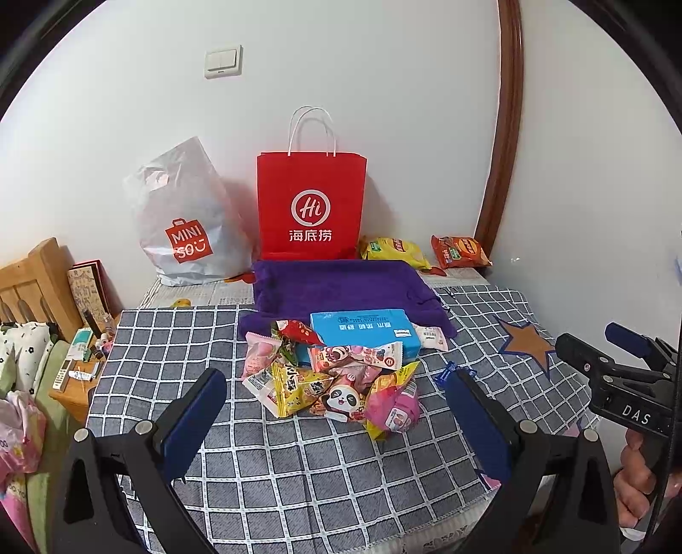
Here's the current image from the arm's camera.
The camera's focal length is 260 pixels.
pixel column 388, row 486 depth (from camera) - 9.5 inches
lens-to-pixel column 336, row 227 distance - 22.8 inches
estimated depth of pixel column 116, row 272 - 24.4 inches
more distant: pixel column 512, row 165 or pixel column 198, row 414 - pixel column 512, row 165
